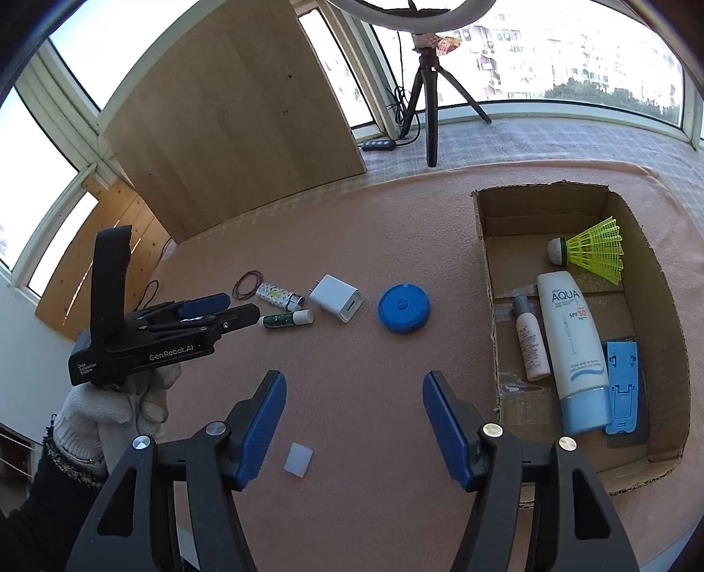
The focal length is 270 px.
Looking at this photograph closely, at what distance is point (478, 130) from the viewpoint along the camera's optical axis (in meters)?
0.380

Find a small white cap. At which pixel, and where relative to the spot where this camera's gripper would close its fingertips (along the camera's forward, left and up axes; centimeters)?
(299, 459), offset (8.7, 5.0, -10.4)

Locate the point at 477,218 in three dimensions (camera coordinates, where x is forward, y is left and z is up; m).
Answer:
(0.204, -0.104, 0.074)

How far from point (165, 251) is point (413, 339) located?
0.754 metres

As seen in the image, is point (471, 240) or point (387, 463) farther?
point (471, 240)

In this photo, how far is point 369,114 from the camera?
0.452m

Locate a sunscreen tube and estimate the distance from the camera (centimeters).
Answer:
(572, 347), 15.1 centimeters

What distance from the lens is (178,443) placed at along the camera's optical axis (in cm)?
6.7

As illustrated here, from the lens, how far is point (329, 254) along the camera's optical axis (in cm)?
34.5

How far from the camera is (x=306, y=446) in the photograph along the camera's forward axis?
0.231m

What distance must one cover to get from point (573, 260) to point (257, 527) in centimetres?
40.8

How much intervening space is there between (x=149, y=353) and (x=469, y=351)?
0.818 ft

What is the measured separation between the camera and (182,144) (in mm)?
395

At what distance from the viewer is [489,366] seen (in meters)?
0.206

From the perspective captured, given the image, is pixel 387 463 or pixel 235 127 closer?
pixel 387 463

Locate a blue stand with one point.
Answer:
(621, 387)

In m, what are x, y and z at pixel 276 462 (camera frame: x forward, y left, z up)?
(0.233, 0.077, -0.157)

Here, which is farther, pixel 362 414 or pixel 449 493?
pixel 362 414

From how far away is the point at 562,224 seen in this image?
21.7cm

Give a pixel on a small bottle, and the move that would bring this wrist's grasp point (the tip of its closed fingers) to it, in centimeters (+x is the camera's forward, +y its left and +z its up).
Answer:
(530,341), offset (5.0, -13.8, 0.9)

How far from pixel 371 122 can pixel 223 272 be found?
1.376 ft

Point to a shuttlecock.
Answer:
[591,255]

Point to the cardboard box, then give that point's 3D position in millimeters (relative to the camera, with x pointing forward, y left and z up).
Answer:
[515, 260], at (235, -162, 45)
